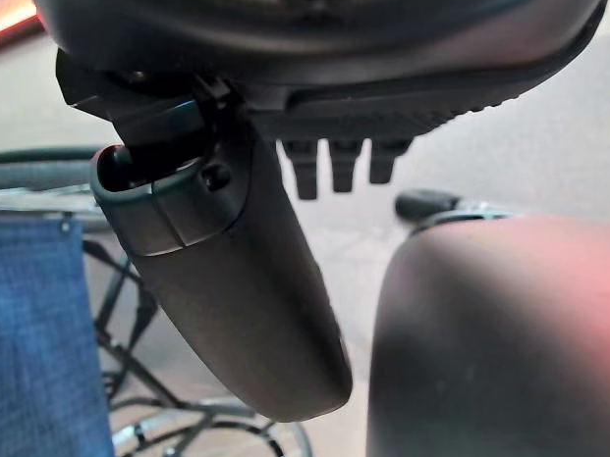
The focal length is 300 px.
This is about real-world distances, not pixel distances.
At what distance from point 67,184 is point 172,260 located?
26.3 centimetres

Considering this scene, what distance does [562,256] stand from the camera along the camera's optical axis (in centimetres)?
9.9

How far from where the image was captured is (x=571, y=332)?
0.223 feet

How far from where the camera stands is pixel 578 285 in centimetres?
8.4

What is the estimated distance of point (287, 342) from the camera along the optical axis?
74 millimetres

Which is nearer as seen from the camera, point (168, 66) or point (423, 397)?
point (168, 66)

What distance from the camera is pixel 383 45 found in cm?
4.5

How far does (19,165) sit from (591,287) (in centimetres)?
33.5

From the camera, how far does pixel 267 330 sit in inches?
2.82

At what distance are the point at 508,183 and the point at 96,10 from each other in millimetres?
645

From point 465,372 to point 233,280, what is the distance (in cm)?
6.1

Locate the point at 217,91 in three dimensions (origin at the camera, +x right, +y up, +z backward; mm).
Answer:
(-16, 25, -54)

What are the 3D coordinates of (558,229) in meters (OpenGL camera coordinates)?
(0.103, -0.001, -0.120)

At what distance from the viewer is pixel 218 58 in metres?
0.04

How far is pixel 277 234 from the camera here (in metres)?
0.07

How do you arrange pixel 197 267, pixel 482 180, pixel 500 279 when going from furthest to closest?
1. pixel 482 180
2. pixel 500 279
3. pixel 197 267

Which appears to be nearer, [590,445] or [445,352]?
[590,445]

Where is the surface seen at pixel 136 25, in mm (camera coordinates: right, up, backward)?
(-22, 26, -40)

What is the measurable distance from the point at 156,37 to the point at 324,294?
0.07 m

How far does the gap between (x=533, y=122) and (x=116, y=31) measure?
689mm

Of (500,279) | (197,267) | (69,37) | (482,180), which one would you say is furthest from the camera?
(482,180)

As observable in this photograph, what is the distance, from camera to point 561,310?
76 mm
